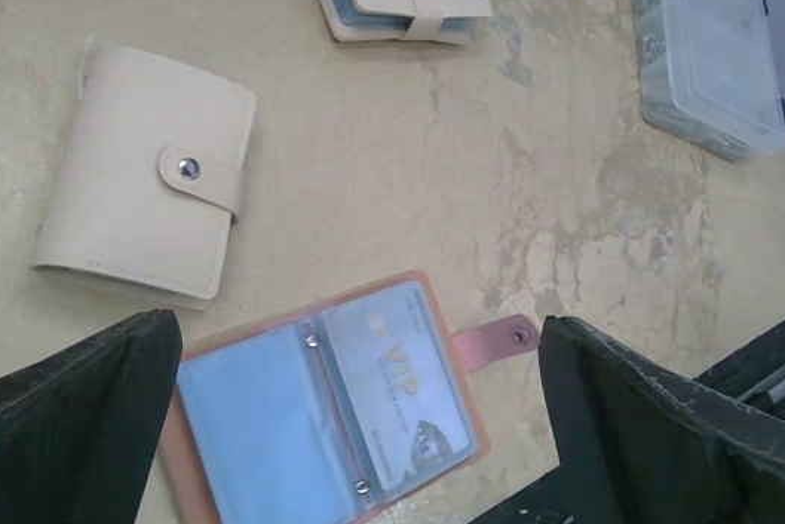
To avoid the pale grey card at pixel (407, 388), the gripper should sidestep left.
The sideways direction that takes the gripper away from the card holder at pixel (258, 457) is right.
